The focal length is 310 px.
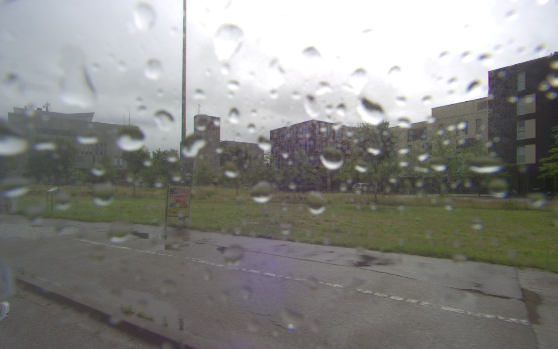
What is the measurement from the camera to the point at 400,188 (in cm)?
5929

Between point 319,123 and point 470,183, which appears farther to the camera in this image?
point 319,123

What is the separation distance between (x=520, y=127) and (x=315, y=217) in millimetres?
43056

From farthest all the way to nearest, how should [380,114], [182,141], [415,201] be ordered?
[380,114]
[415,201]
[182,141]

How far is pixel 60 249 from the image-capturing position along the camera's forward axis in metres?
6.39

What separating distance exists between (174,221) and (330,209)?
29.3 ft

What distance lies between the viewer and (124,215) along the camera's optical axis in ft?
38.7

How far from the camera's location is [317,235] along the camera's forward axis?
839cm

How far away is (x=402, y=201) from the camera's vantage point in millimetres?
20402

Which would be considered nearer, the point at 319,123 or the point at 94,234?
the point at 94,234

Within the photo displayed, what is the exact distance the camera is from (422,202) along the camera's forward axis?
1955 cm

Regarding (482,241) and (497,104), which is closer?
(482,241)

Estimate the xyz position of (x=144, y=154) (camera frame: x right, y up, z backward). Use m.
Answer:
(-13.42, 1.94, -31.65)

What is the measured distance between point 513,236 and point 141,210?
14.5 meters

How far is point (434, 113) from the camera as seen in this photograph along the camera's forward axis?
6138 cm

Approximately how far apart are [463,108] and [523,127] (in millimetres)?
19346

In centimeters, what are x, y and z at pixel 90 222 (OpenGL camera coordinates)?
(-664, -163, -1118)

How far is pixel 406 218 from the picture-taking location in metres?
13.1

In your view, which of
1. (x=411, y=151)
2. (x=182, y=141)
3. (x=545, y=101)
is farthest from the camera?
(x=411, y=151)

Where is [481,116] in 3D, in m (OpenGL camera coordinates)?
(33.69, 9.31, -51.52)

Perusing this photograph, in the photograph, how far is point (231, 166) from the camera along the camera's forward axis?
26648mm

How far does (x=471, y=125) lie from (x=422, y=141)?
29.4 feet

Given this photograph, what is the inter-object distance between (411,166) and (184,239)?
46969mm
